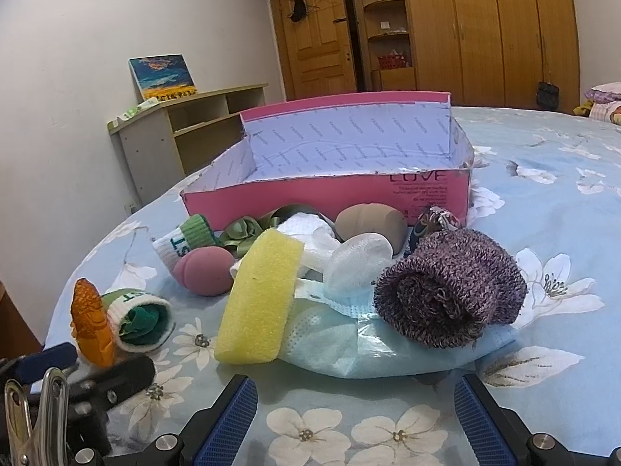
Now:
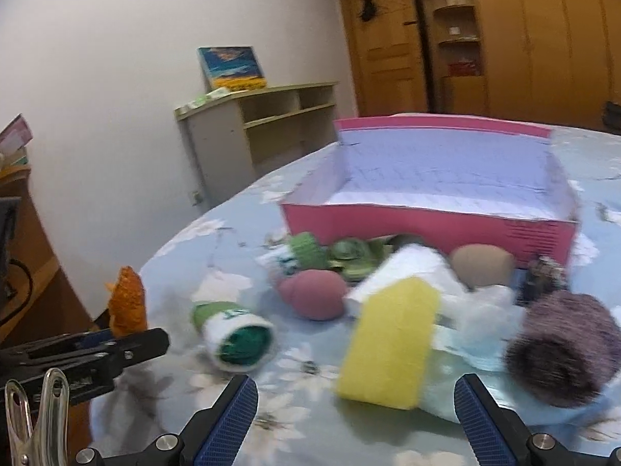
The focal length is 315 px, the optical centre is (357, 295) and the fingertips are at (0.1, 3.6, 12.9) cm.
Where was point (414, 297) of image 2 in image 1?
[272, 248]
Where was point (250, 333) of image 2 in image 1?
[145, 309]
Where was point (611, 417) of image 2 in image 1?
[521, 359]
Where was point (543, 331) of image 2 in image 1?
[405, 263]
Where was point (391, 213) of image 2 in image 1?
[276, 186]
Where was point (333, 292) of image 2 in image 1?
[222, 266]
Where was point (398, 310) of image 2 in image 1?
[254, 261]
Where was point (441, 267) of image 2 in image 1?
[320, 229]
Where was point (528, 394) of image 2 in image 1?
[408, 339]
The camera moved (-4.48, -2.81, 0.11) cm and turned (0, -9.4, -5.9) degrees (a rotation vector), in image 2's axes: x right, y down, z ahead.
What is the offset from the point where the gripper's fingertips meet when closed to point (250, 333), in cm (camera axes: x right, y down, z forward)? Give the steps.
In image 1: (145, 309)
Lens distortion: large, but it has little effect on this depth
With the camera's turn undone = (145, 309) rotated by (0, 9.4, 5.9) degrees = (213, 290)
Parallax in y = 290 - 333 = -43 px
Pixels from centre = 290 - 295 = -5 px
Depth = (focal length × move down - pixels from centre × move ahead) / parallax = (315 × (-2.81) - (-5) × 0.11) / (-43) = (-885.15 - (-0.55)) / (-43) = -884.6 / (-43) = 20.6 cm
Right of the camera ≈ -7.3 cm
Down from the camera ≈ 2.6 cm
From the fingertips = (right, down, depth) - fingertips = (-7.3, 2.6, 20.6) - (0.1, 3.6, 12.9) = (-7.4, -1.0, 7.7) cm
Would the fingertips close on that exact spot? no
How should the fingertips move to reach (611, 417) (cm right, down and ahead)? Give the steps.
In image 1: (521, 359)
Lens distortion: too large to triangulate
Estimated depth ≈ 12.7 cm
Right of the camera ≈ 14.7 cm
Down from the camera ≈ 7.1 cm
From the fingertips = (right, down, depth) - fingertips = (14.7, 7.1, 12.7) - (0.1, 3.6, 12.9) = (14.6, 3.5, -0.2) cm
Would the fingertips close on that exact spot? no
